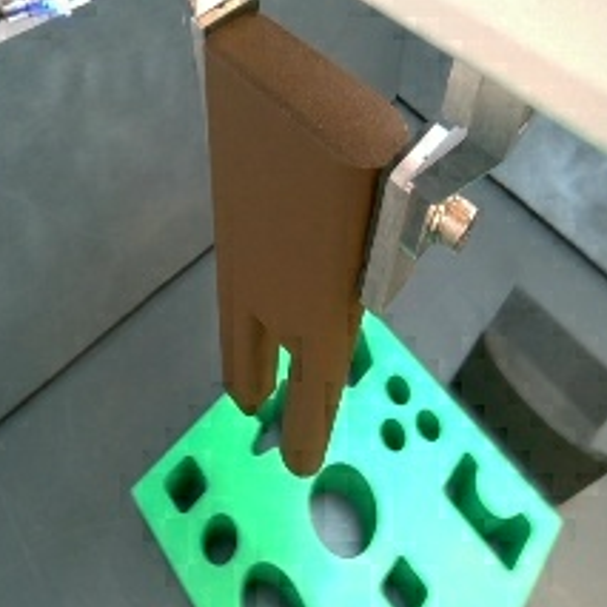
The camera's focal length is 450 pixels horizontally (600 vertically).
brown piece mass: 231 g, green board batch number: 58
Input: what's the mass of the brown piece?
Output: 231 g
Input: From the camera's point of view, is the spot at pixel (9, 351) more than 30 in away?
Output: Nope.
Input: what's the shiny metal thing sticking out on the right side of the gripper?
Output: it looks like a bolt or screw head.
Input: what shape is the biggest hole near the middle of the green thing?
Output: oval
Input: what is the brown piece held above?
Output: it's held above the green board with the cut-out holes.
